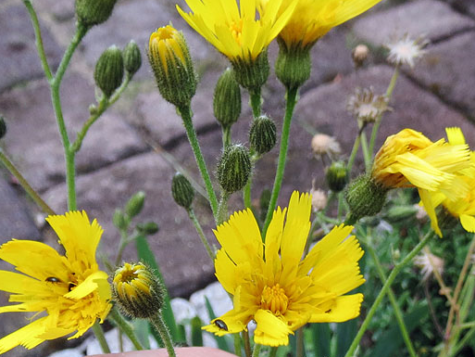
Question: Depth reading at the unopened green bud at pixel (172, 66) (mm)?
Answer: 220 millimeters.

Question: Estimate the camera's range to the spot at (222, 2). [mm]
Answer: 224 millimeters.

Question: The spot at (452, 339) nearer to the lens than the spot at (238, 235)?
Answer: No.

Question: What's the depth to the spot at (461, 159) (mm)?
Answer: 210 millimeters.

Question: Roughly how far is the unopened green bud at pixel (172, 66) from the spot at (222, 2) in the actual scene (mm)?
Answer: 19 millimeters.

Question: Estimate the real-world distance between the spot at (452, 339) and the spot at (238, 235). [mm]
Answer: 95 millimeters.

